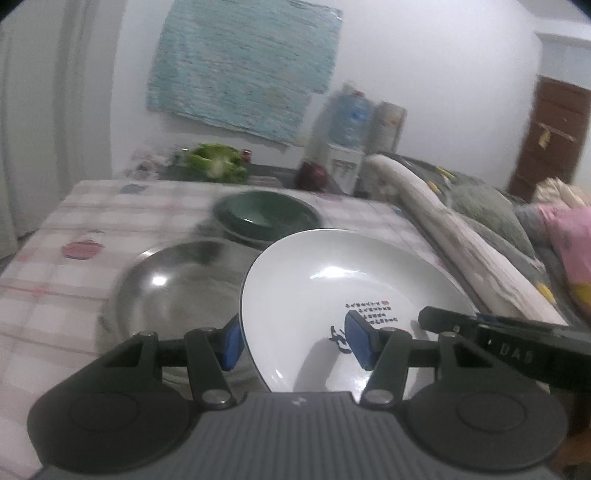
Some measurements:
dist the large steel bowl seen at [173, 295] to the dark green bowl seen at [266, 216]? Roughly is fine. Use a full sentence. The vector from the large steel bowl seen at [173, 295] to the dark green bowl seen at [266, 216] has a length of 0.2 meters.
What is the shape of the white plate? The white plate is round.
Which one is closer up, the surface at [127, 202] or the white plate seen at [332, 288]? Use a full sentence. Of the surface at [127, 202] and the white plate seen at [332, 288], the one in front from the camera's view is the white plate seen at [332, 288].
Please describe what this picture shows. A black gripper with blue pads holds a white plate in front of a table with a checked cloth, on which a metal bowl, a dark green bowl and leafy greens rest, with a bed and a wooden door in the background.
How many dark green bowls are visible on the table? There is one dark green bowl on the table.
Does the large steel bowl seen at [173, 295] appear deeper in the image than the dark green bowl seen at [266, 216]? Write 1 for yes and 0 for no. 0
